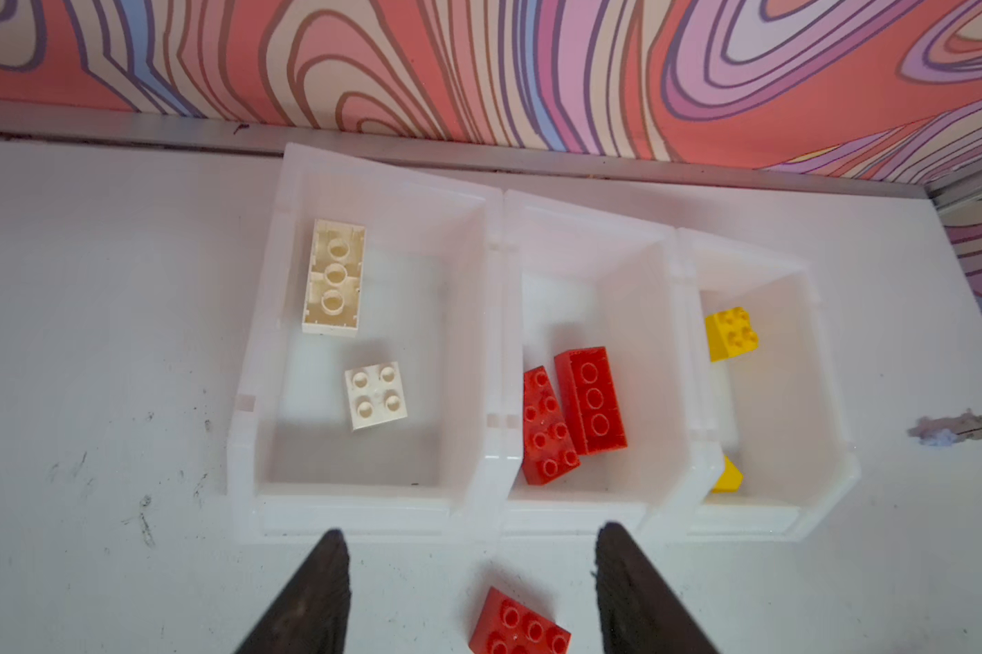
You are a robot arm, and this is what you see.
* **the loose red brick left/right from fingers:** 0.030 meters to the right
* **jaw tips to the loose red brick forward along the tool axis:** 0.086 meters
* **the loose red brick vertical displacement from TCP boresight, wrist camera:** 0.189 meters down
